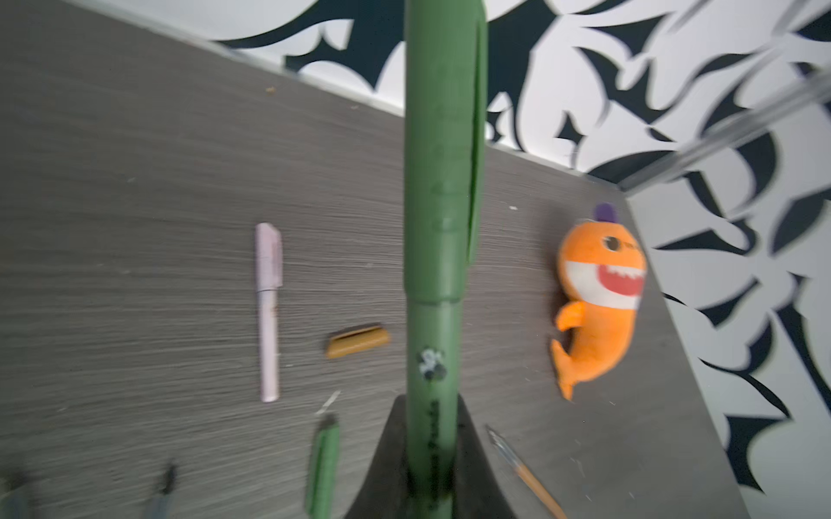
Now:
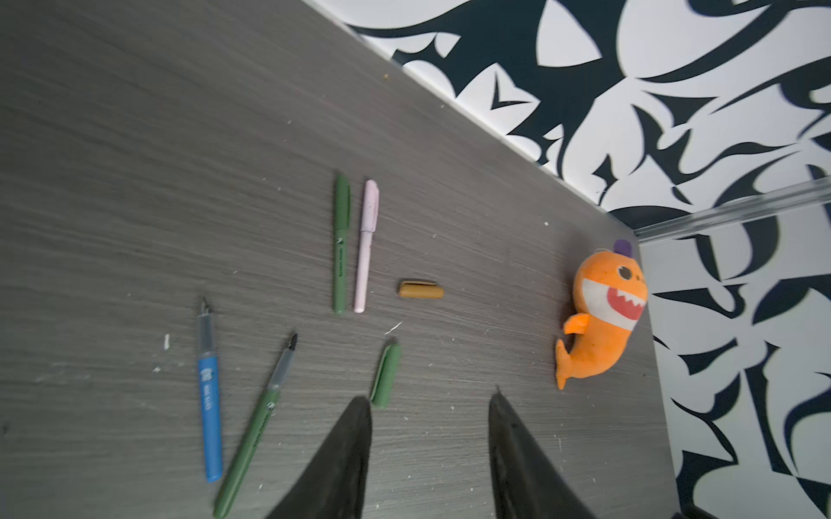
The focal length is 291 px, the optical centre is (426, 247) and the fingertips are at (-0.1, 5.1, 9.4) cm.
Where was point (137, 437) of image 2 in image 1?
out of view
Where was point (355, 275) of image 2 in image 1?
[259, 352]
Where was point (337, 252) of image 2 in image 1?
[229, 329]
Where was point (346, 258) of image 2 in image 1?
[244, 333]
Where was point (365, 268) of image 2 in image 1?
[270, 340]
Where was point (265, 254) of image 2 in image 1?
[111, 368]
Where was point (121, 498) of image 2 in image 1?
out of view
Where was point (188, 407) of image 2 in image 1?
out of view
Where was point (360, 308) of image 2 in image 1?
[271, 395]
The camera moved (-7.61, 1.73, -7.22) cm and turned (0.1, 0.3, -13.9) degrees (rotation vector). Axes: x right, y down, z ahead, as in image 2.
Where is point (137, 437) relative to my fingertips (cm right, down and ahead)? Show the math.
In image 1: out of view, so can't triangulate
Depth by eye ≈ 19.6 cm
Right of the camera ≈ -19.5 cm
Down from the camera ≈ 12.0 cm
Offset = (right, down, depth) - fingertips = (-19.5, 12.0, 19.6) - (-0.1, 5.1, 9.4) = (-19.4, 6.9, 10.2) cm
If I closed now, would that point be between the fingertips? no
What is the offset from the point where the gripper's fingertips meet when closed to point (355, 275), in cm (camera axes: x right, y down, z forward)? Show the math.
In image 1: (259, 352)
Lens distortion: small
With the camera's turn undone = (259, 352) rotated by (-0.1, -0.3, 13.9) degrees = (236, 309)
Shift in x = 236 - 355 = -119 px
Pixels from centre = 236 - 426 = -190 px
Depth = (focal length × move right - pixels from centre × move ahead) / shift = (291 × (-7.61) - (-190) × (-7.22)) / (-119) = (-2214.51 - 1371.8) / (-119) = -3586.31 / (-119) = 30.1 cm
Right of the camera ≈ -7.3 cm
Down from the camera ≈ 2.7 cm
Offset = (right, down, depth) - fingertips = (-7.3, 2.7, 30.1) - (-0.1, 5.1, 9.4) = (-7.2, -2.4, 20.7) cm
If I closed now, would that point be between the fingertips? no
